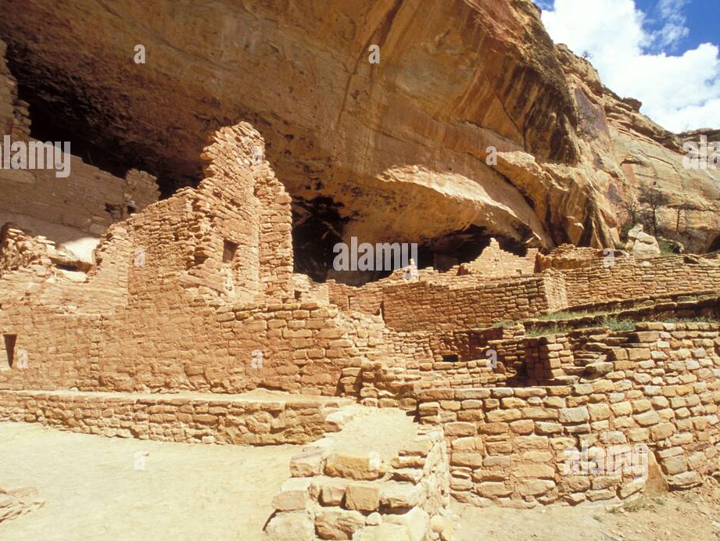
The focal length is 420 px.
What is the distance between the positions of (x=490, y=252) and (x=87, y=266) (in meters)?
11.9

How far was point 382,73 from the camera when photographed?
44.5 ft

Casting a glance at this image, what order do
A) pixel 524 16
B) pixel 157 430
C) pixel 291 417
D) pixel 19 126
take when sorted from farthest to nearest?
pixel 524 16 → pixel 19 126 → pixel 157 430 → pixel 291 417

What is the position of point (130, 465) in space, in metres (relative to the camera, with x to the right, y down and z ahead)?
(-2.85, 2.46, 5.17)

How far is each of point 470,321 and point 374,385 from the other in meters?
5.93

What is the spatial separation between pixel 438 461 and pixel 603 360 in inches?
98.9

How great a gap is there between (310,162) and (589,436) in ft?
37.8

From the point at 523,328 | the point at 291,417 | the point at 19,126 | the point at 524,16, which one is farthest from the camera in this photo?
the point at 524,16

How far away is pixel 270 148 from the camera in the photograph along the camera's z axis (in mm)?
13221

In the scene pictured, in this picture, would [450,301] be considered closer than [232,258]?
No

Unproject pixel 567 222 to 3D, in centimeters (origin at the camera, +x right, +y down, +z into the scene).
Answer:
(949, -214, 1876)

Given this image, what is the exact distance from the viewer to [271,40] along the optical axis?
1186cm

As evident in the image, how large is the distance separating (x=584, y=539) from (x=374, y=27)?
1335cm

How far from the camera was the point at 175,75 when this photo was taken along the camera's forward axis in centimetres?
1121

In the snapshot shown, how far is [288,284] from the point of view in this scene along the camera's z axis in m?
8.58

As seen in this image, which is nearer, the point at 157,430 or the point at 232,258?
the point at 157,430

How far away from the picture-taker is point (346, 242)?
16.8m

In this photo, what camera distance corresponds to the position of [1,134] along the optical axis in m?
10.3

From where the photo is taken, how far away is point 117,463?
529 cm

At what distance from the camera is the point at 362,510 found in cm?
283

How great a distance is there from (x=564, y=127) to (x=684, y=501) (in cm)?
1662

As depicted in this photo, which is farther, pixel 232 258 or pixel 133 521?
pixel 232 258

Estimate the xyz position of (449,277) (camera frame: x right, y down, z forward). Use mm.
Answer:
(2774, 268, 12714)
